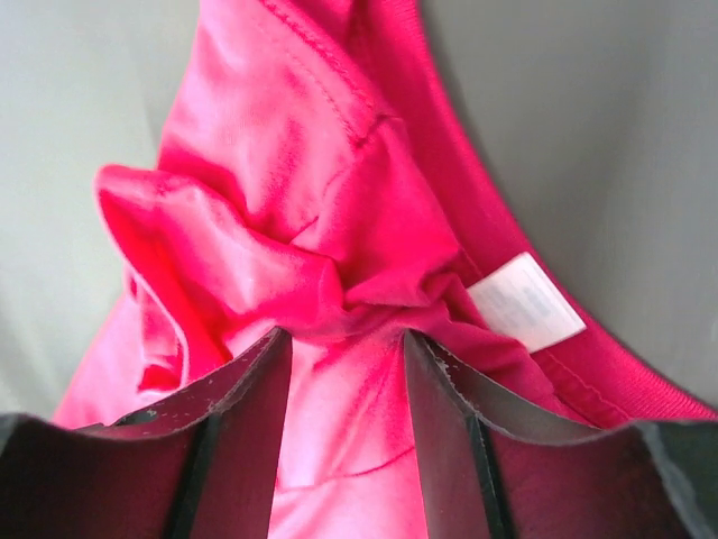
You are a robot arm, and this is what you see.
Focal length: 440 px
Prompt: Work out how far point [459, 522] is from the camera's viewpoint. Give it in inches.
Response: Approximately 3.0 in.

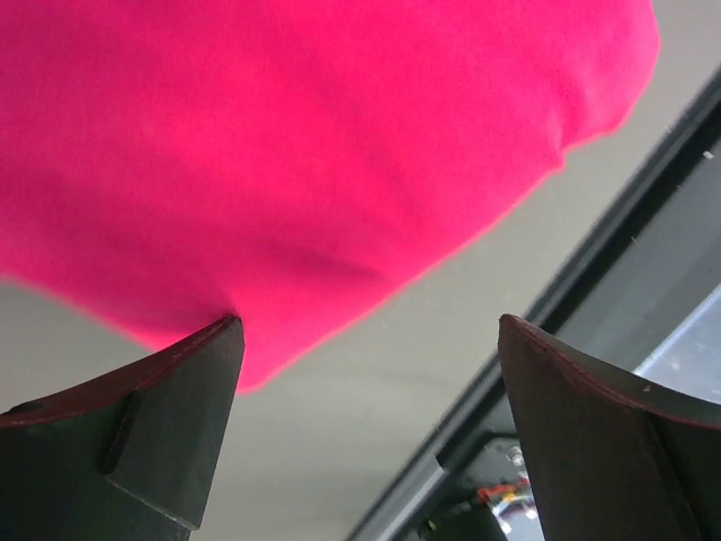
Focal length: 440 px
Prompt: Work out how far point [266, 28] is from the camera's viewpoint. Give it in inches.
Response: Approximately 4.8 in.

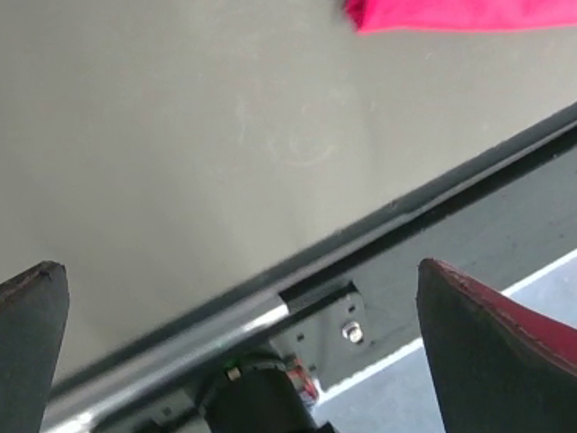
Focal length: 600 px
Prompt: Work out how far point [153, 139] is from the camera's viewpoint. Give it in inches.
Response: Approximately 11.0 in.

